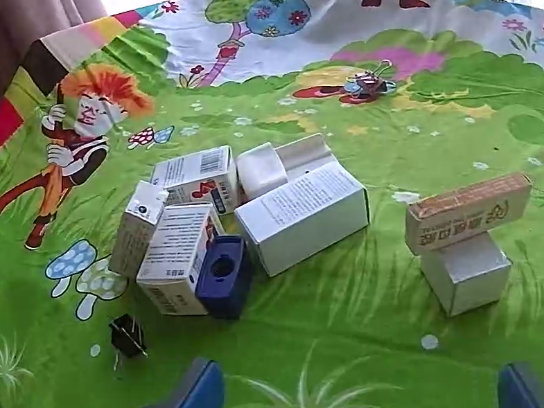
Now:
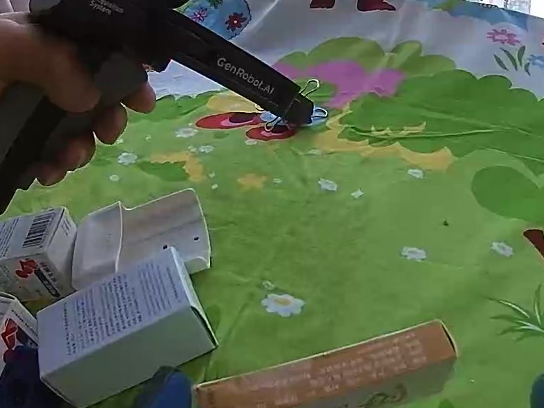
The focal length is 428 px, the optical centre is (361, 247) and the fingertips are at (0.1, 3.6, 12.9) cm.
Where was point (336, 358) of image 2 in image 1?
[475, 186]
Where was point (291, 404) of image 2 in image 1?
[460, 206]
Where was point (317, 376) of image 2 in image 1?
[470, 193]
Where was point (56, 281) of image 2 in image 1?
[228, 198]
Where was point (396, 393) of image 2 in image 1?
[504, 208]
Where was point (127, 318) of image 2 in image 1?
[320, 200]
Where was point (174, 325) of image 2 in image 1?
[351, 203]
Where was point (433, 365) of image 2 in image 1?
[522, 189]
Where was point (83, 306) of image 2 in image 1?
[279, 198]
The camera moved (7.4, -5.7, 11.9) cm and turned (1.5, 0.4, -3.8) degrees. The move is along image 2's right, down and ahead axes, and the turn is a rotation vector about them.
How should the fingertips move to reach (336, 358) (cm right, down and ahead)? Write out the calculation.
In image 1: (475, 186)
Lens distortion: small
Corrected for the turn = (475, 186) rotated by (-1.5, -0.4, 3.8) degrees = (475, 205)
Disparity in y = 205 - 358 = -153 px
Pixels from centre = 205 - 247 = -42 px
Depth = (focal length * move down - pixels from centre * move ahead) / disparity = (428 * (-5.7) - (-42) * 11.9) / (-153) = (-2439.6 - (-499.8)) / (-153) = -1939.8 / (-153) = 12.7 cm
Right of the camera = (x - centre x) * depth / focal length = (336 - 361) * 12.7 / 428 = -0.7 cm
Down from the camera = (y - centre y) * depth / focal length = (358 - 247) * 12.7 / 428 = 3.3 cm
Offset = (right, down, depth) - fingertips = (-0.7, 3.3, 12.7) - (0.1, 3.6, 12.9) = (-0.8, -0.3, -0.2) cm
Is that point where the fingertips would close? yes
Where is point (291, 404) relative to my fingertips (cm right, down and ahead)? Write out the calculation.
In image 1: (460, 206)
Lens distortion: too large to triangulate
Estimated depth: about 11.2 cm
Right of the camera: about -2.0 cm
Down from the camera: about 4.4 cm
Offset = (right, down, depth) - fingertips = (-2.0, 4.4, 11.2) - (0.1, 3.6, 12.9) = (-2.1, 0.8, -1.7) cm
Is that point where the fingertips would close? maybe
